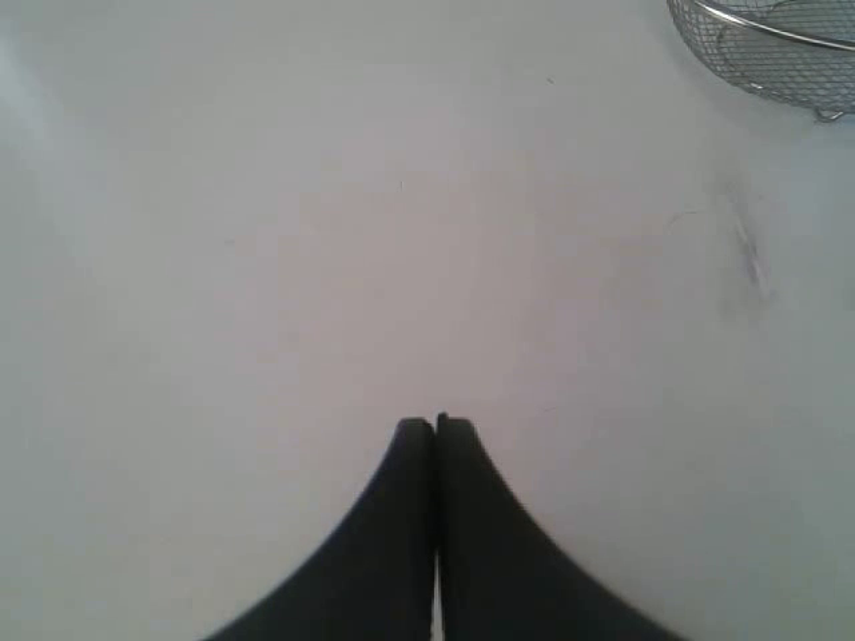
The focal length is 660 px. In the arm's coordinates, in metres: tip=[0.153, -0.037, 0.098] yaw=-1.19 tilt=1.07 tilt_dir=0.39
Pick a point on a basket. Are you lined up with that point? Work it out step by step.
Basket: pixel (775, 54)
Where the gripper would land if lowered vertically: (435, 627)
Offset right in the picture ~ 0.163 m
Offset up in the picture ~ 0.236 m
Picture right, in the arm's axes = (cos(yaw), sin(yaw)) = (cos(-1.19), sin(-1.19)) = (0.372, -0.928)
Picture up, in the arm's axes = (-sin(yaw), cos(yaw)) = (0.928, 0.372)
Move = offset right * picture right + offset up * picture up = 0.163 * (0.372, -0.928) + 0.236 * (0.928, 0.372) = (0.280, -0.063) m
New position = tip + move = (0.153, -0.037) + (0.280, -0.063) = (0.433, -0.100) m
Length of the move = sqrt(0.280**2 + (-0.063)**2) = 0.287 m
Lined up (within 0.02 m)? 0.287 >= 0.02, so no
